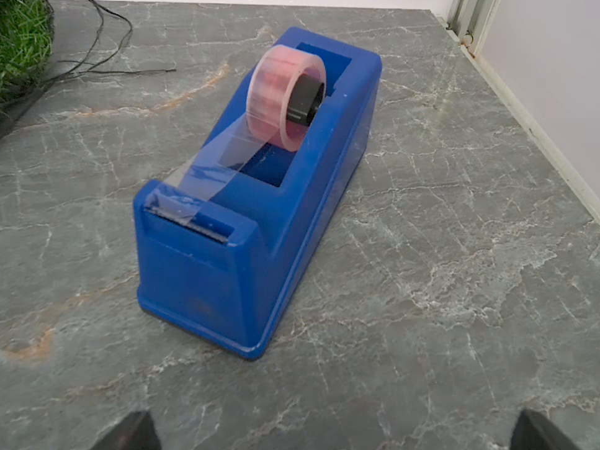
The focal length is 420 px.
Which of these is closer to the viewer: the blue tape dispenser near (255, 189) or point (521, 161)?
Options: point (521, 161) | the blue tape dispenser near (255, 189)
the blue tape dispenser near (255, 189)
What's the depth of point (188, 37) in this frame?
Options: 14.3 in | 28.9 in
14.3 in
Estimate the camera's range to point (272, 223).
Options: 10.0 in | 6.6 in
6.6 in
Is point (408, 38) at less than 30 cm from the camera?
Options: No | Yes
No
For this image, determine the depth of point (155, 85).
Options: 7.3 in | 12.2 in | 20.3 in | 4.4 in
12.2 in
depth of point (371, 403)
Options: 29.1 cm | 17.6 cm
17.6 cm
